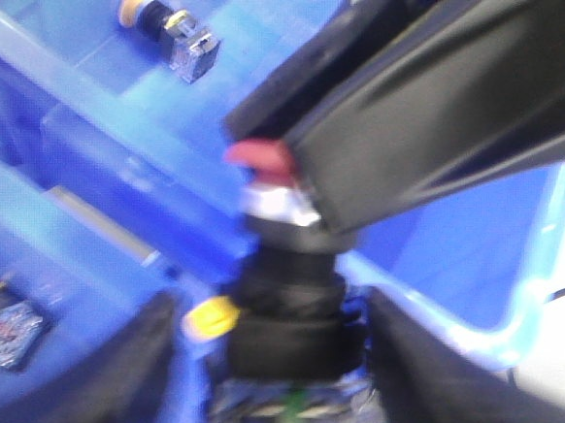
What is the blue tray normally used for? Holding or sorting small items
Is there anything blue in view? Yes, there is.
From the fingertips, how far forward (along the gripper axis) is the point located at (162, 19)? 30.6cm
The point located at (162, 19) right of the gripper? no
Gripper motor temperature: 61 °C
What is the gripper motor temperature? 61 °C
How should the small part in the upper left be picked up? Grip it gently by its sides so it isn't crushed or dropped.
